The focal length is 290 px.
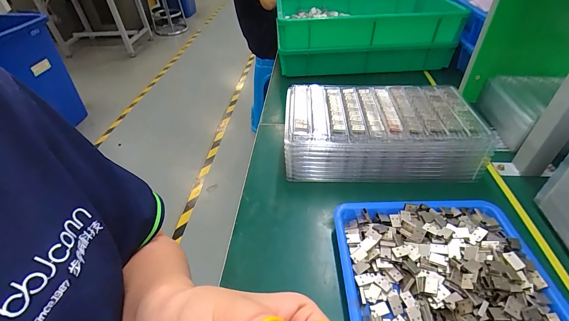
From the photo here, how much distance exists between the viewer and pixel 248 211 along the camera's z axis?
42.8 cm

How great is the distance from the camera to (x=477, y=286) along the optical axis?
0.29m

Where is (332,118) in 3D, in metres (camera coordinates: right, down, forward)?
(0.076, -0.065, 0.456)

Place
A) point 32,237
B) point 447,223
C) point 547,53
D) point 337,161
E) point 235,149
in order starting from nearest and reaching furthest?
point 32,237 < point 447,223 < point 337,161 < point 547,53 < point 235,149

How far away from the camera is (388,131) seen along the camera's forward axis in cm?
43.3

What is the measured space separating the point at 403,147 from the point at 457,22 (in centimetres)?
44.6

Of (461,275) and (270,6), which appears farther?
(270,6)

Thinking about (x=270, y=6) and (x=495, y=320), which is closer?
(x=495, y=320)

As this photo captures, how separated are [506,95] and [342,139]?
37.5cm

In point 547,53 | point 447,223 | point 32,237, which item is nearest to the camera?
point 32,237

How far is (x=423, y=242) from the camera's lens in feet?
1.13

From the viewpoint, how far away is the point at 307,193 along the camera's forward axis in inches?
17.64

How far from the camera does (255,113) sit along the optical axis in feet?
6.13

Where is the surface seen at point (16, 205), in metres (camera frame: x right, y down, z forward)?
(-0.159, 0.027, 0.172)

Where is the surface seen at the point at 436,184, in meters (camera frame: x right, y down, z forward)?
(0.233, 0.037, 0.445)

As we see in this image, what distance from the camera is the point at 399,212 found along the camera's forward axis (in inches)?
15.12

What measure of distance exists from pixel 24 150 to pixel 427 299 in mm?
368

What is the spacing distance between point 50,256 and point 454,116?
0.49 meters

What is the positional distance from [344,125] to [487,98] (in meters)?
0.33

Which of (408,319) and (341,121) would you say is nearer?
(408,319)

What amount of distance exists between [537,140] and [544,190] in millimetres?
80

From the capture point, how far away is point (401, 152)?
1.369 feet

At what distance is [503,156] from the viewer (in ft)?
1.55
